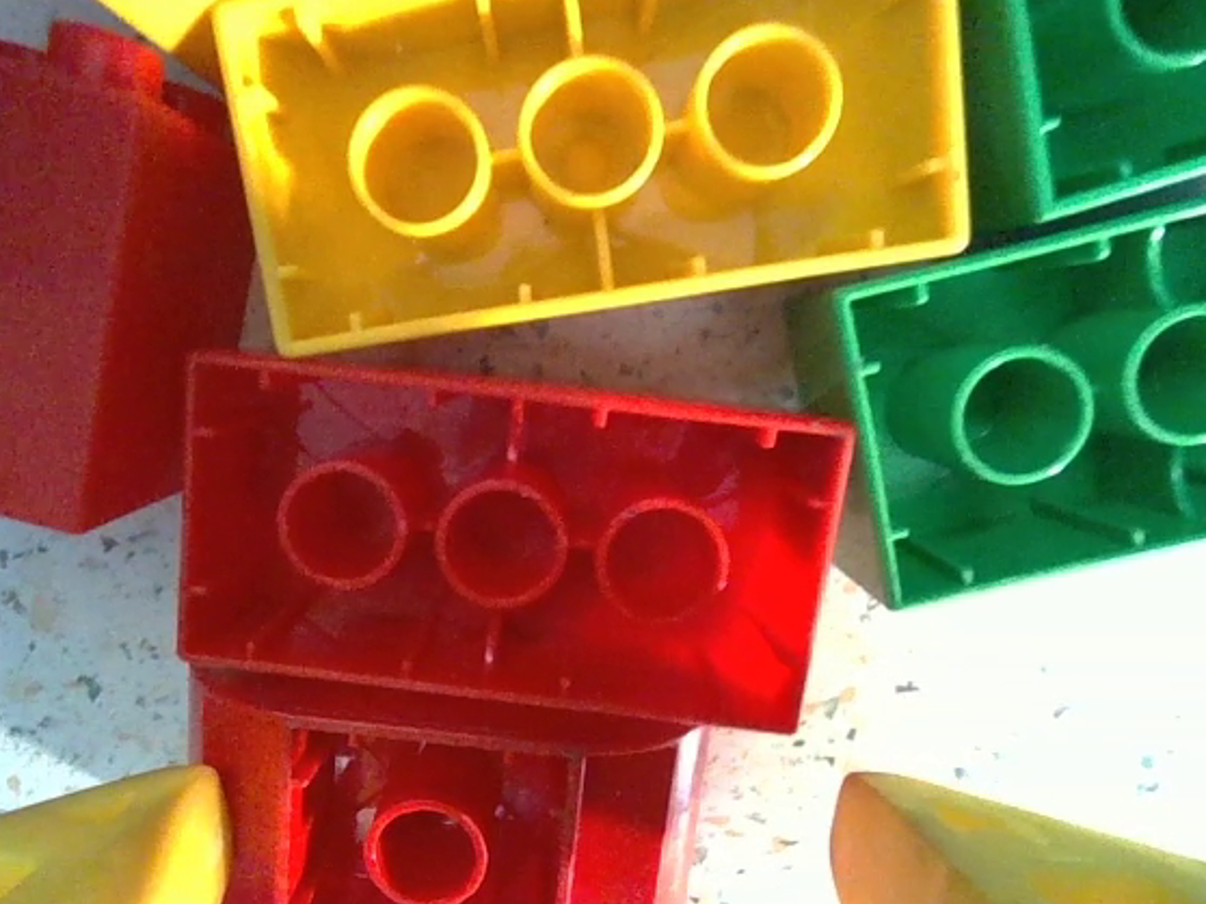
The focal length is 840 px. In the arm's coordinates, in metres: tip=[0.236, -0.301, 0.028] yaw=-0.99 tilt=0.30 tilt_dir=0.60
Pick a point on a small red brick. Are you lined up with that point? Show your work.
Small red brick: pixel (439, 855)
Where the gripper would land: (525, 816)
Gap right in the picture ≈ -0.010 m
Gap up in the picture ≈ -0.004 m
Picture right, in the arm's axes = (cos(yaw), sin(yaw)) = (cos(-0.99), sin(-0.99)) = (0.549, -0.836)
Picture up, in the arm's axes = (-sin(yaw), cos(yaw)) = (0.836, 0.549)
Move = gap right · picture right + gap up · picture up = -0.010 · (0.549, -0.836) + (-0.004) · (0.836, 0.549) = (-0.009, 0.006) m
Goal = tip + move = (0.236, -0.301) + (-0.009, 0.006) = (0.227, -0.295) m
Distance to move = √((-0.009)² + 0.006²) = 0.011 m
Lined up (within 0.02 m)? 0.011 < 0.02, so yes
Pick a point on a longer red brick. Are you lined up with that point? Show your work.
Longer red brick: pixel (502, 541)
Where the gripper would land: (525, 816)
Gap right in the picture ≈ -0.003 m
Gap up in the picture ≈ 0.030 m
Picture right, in the arm's axes = (cos(yaw), sin(yaw)) = (cos(-0.99), sin(-0.99)) = (0.549, -0.836)
Picture up, in the arm's axes = (-sin(yaw), cos(yaw)) = (0.836, 0.549)
Move = gap right · picture right + gap up · picture up = -0.003 · (0.549, -0.836) + 0.030 · (0.836, 0.549) = (0.023, 0.019) m
Goal = tip + move = (0.236, -0.301) + (0.023, 0.019) = (0.259, -0.282) m
Distance to move = √(0.023² + 0.019²) = 0.030 m
Lined up (within 0.02 m)? 0.030 ≥ 0.02, so no
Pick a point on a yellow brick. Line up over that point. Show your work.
Yellow brick: pixel (601, 165)
Where the gripper would land: (525, 816)
Gap right in the picture ≈ 0.009 m
Gap up in the picture ≈ 0.070 m
Picture right, in the arm's axes = (cos(yaw), sin(yaw)) = (cos(-0.99), sin(-0.99)) = (0.549, -0.836)
Picture up, in the arm's axes = (-sin(yaw), cos(yaw)) = (0.836, 0.549)
Move = gap right · picture right + gap up · picture up = 0.009 · (0.549, -0.836) + 0.070 · (0.836, 0.549) = (0.063, 0.031) m
Goal = tip + move = (0.236, -0.301) + (0.063, 0.031) = (0.299, -0.270) m
Distance to move = √(0.063² + 0.031²) = 0.070 m
Lined up already (within 0.02 m)? 0.070 ≥ 0.02, so no
